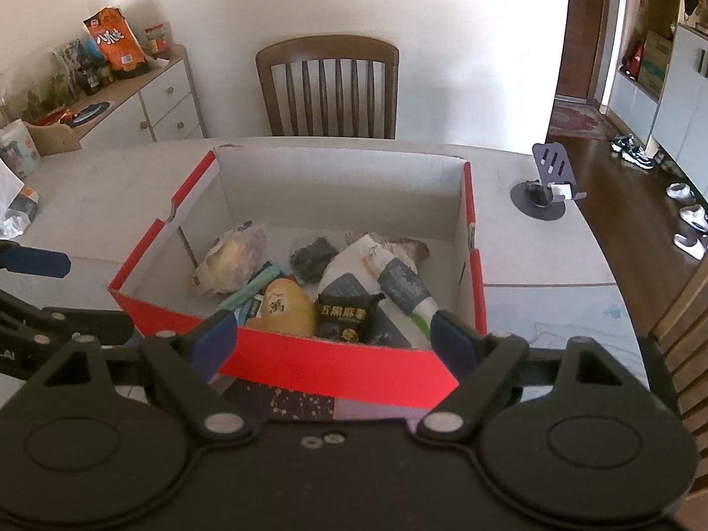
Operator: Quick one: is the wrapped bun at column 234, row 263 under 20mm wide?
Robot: No.
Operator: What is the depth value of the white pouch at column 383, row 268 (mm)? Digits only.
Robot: 303
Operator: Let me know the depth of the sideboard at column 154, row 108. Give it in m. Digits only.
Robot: 1.014
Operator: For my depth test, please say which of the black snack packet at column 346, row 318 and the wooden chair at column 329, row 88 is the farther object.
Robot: wooden chair
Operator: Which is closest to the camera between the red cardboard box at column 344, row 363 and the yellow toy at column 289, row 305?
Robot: red cardboard box
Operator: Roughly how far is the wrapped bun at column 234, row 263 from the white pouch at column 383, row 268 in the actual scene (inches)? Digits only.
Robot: 5.8
